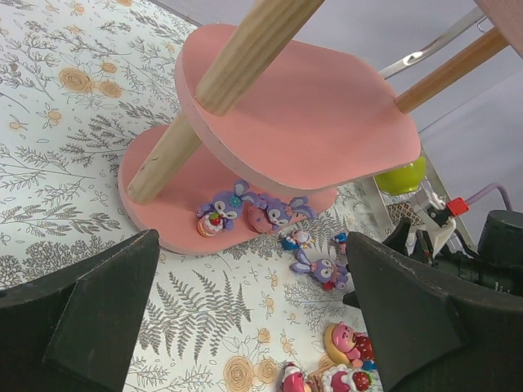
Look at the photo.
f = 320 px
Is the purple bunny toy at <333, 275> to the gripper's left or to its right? right
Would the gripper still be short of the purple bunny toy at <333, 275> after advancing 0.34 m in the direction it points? nope
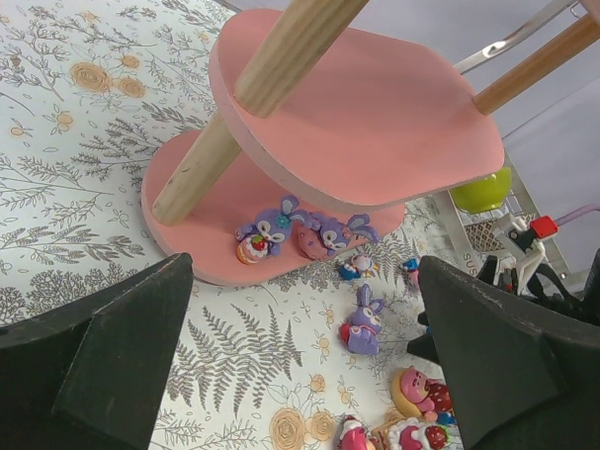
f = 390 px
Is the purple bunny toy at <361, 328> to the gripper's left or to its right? right
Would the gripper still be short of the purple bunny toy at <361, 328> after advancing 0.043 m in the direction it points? yep
